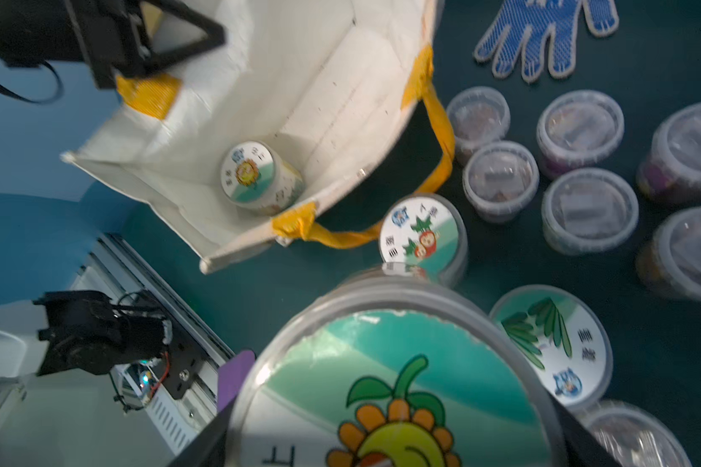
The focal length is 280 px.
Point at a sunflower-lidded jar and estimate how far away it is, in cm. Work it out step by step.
Pixel: (394, 406)
Opposite edges: (244, 384), (539, 384)
Apparent size = 539 - 244 = 295 px
Physical size ≈ 7.1 cm
Distance = focal length × physical size / apparent size = 280 × 7.1 / 295 = 6.7 cm
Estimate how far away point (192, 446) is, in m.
0.069
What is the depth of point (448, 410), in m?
0.065
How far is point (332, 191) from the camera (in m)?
0.252
